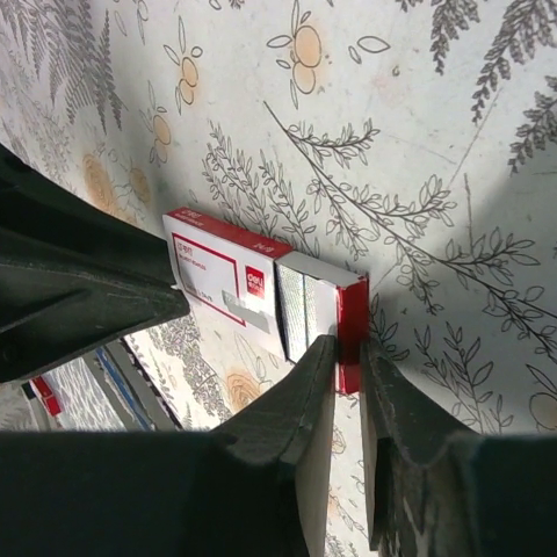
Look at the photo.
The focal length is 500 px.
the red-and-white box at (231, 261) L/R of the gripper: left
the red-and-white box at (231, 261) offset from the jaw tips along pointing direction: 3cm
